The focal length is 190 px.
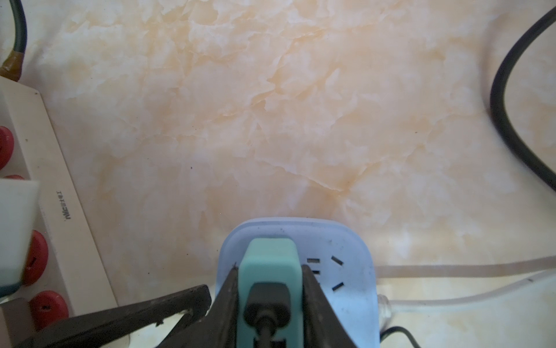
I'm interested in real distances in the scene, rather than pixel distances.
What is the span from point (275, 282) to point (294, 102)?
0.133m

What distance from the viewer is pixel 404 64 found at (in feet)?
0.536

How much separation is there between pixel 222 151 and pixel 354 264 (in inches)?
4.93

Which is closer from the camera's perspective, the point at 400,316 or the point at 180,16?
the point at 400,316

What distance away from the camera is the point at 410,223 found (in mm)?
145

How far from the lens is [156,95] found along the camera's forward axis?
0.184 metres

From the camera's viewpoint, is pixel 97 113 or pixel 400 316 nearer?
pixel 400 316

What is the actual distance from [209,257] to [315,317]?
11.4 cm

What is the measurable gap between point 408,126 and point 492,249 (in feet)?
0.322

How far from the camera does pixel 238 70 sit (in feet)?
0.587

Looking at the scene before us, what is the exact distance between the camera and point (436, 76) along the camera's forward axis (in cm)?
15.9

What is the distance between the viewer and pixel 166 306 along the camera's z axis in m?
0.120

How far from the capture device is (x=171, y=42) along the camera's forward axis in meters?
0.191

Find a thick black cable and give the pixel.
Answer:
(503, 122)

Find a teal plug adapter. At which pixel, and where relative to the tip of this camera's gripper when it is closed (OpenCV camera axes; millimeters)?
(268,250), offset (-2, -14, -2)

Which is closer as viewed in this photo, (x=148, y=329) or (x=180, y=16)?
(x=148, y=329)

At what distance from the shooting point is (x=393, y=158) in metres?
0.154

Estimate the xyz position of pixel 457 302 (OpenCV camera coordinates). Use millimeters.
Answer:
(129, 87, 135)

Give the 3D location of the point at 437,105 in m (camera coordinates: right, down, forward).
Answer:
(0.134, -0.046, 0.156)
